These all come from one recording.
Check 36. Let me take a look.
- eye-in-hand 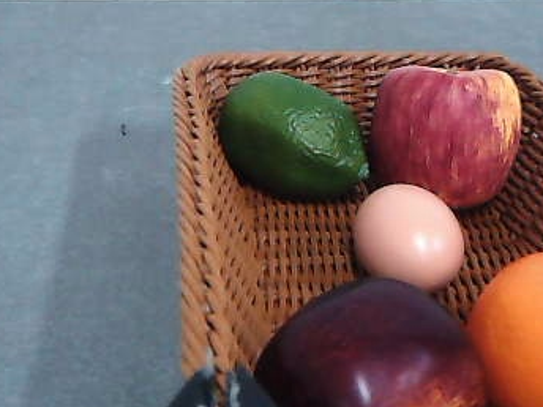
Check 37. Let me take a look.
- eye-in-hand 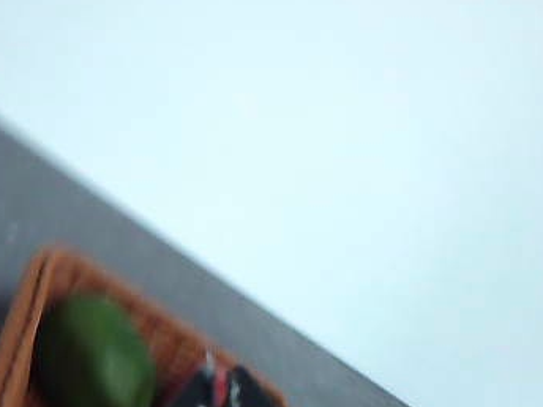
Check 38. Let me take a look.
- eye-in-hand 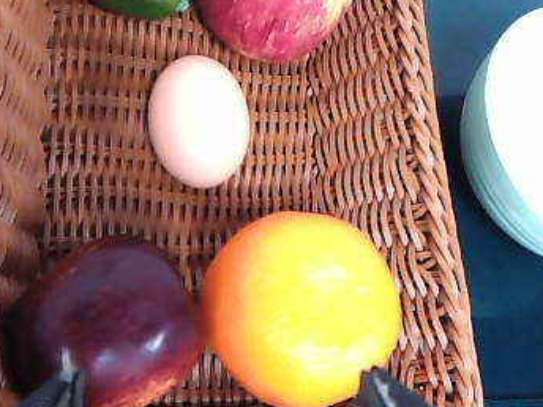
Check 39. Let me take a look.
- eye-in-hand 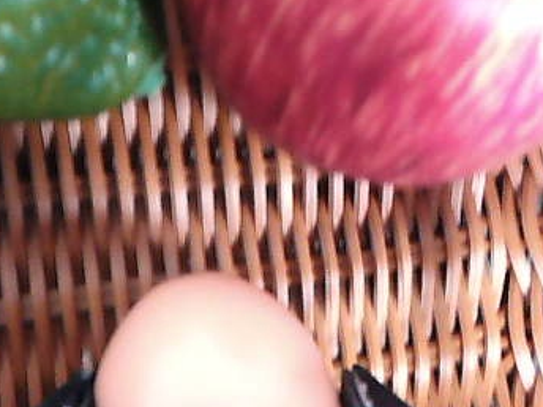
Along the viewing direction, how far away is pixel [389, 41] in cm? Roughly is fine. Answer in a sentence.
Pixel [389, 41] sits about 8 cm away.
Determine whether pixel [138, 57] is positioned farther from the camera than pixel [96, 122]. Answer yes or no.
no
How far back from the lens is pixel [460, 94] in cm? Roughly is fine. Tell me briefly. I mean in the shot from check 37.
Estimated at 76 cm.
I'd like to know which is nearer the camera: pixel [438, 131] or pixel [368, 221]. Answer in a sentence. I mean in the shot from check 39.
Pixel [438, 131] is closest.
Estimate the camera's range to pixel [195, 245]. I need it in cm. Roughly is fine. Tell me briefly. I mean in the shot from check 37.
Estimated at 78 cm.
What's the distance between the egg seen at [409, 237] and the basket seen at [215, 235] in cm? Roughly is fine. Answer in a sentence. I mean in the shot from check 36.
My estimate is 8 cm.
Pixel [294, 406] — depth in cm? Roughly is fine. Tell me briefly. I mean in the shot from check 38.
About 27 cm.
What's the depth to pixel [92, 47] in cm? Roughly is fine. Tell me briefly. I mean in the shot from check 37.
Approximately 69 cm.
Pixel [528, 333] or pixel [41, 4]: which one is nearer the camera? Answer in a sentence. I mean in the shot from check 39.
Pixel [41, 4] is closer.
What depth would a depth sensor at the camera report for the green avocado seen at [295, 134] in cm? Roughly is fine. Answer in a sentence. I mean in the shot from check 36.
It's about 35 cm away.
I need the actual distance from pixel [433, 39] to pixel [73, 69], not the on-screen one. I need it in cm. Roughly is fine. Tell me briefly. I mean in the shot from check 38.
Looks like 21 cm.
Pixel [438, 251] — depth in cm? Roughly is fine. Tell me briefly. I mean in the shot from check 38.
30 cm.
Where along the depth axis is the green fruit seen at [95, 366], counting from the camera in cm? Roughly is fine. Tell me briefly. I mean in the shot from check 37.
Roughly 36 cm.
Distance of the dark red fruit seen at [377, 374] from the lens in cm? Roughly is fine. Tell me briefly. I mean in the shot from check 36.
Around 20 cm.
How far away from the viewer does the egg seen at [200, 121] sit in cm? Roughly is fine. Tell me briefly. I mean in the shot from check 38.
Close to 29 cm.
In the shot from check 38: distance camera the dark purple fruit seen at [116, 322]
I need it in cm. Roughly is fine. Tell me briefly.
23 cm or so.
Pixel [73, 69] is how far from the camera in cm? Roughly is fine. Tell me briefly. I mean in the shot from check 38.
32 cm from the camera.
